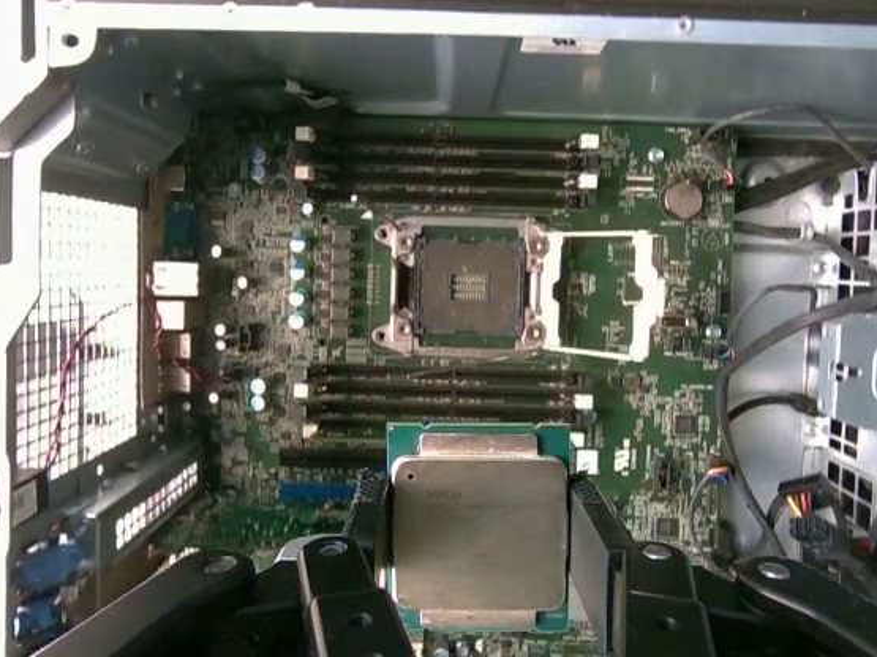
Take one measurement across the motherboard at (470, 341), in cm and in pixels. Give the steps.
True size ≈ 28.3 cm
Endpoints: (202, 336), (723, 346)
Size in pixels = sqrt((723 - 202)^2 + (346 - 336)^2) = 521 px
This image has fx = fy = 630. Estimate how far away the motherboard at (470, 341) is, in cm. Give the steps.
Depth = focal length * true size / size in pixels = 630 * 28.3 / 521 = 34.2 cm
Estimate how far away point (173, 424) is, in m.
0.334
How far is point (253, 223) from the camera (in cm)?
34.3
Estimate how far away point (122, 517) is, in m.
0.259
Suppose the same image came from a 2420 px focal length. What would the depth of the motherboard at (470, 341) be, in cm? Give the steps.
Depth = focal length * true size / size in pixels = 2420 * 28.3 / 521 = 131.5 cm
